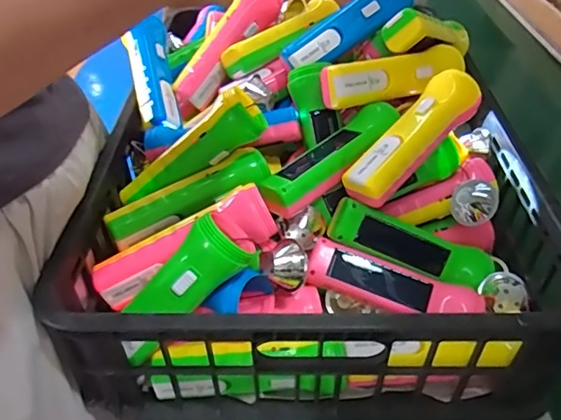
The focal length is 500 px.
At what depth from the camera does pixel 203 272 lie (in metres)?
0.38

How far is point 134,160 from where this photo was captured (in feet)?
1.74

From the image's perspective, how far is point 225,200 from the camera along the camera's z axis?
1.404ft

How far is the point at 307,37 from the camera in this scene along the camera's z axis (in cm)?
52.6

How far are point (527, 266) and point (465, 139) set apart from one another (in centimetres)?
16.4

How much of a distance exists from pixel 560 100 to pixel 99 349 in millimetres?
982

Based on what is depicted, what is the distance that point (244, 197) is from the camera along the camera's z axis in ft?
1.40

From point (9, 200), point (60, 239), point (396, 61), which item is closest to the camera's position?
point (9, 200)

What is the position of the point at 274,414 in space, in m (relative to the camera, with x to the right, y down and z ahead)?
(-0.005, 0.169, 0.416)

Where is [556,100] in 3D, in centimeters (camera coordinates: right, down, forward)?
(54.9, -21.9, 100.4)

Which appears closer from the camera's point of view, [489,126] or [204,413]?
[204,413]

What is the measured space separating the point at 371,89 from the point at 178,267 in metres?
0.26

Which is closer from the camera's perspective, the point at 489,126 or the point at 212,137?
the point at 212,137

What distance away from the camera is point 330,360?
371mm

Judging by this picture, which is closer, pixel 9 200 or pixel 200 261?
pixel 9 200

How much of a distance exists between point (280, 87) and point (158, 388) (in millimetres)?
326

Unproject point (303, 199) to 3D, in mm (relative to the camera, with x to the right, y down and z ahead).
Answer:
(20, -9, 446)

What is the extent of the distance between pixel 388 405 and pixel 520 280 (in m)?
0.17

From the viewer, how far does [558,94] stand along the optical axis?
1001 mm

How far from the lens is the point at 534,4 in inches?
42.90

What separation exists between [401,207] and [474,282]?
0.321 ft

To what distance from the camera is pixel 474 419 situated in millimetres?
413

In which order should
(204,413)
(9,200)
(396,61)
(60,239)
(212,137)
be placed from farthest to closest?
(396,61) → (212,137) → (204,413) → (60,239) → (9,200)
